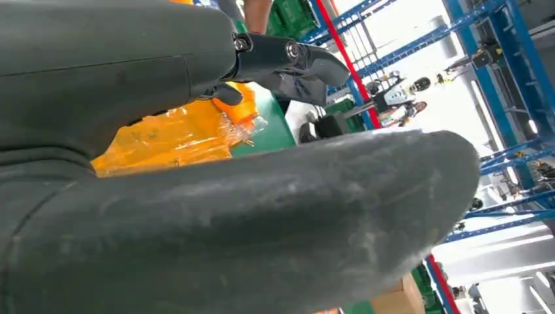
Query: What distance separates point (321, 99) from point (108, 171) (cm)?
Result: 67.8cm
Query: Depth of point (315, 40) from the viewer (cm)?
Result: 256.2cm
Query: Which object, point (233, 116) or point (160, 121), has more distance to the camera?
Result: point (233, 116)
